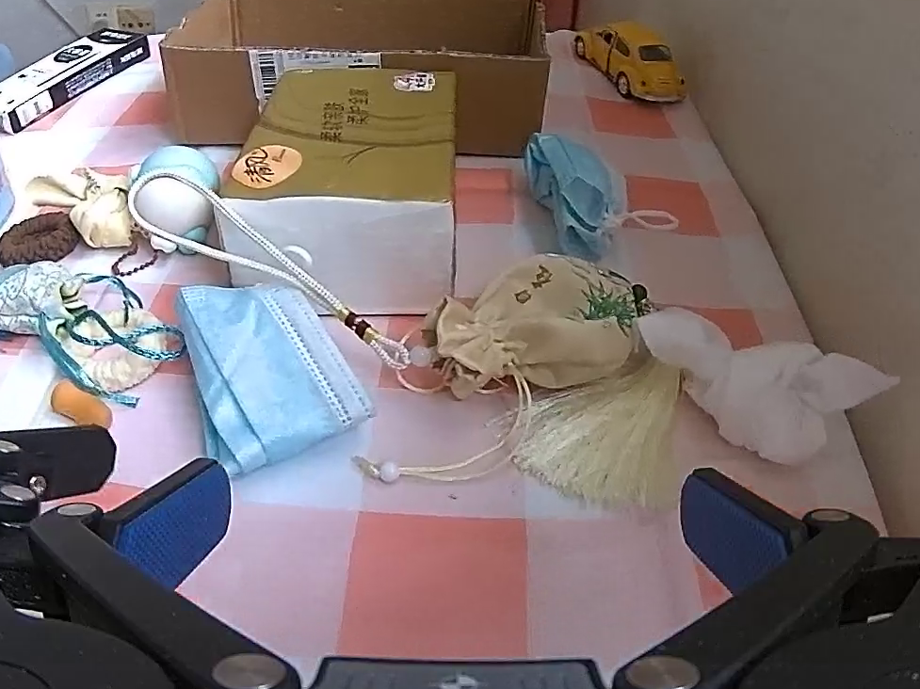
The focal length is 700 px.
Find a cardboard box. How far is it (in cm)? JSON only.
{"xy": [228, 93], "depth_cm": 38.2}
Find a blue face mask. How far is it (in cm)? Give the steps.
Position in the image: (275, 382)
Edge pixels: (197, 384), (341, 355)
Size in the image = sqrt((341 - 197)^2 + (384 - 355)^2) = 147 px
True size ≈ 5.3 cm
Distance = focal length * true size / size in the image = 700 * 5.3 / 147 = 25.2 cm
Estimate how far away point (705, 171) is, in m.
0.406
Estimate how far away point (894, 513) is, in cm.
22.7
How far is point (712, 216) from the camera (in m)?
0.370
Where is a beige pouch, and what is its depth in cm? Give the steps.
Position in the image: (553, 322)
Edge pixels: (437, 355), (635, 298)
Size in the image = sqrt((635 - 437)^2 + (355 - 298)^2) = 206 px
True size ≈ 7.7 cm
Distance = focal length * true size / size in the image = 700 * 7.7 / 206 = 26.2 cm
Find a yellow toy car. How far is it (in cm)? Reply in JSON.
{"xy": [631, 55], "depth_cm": 47.2}
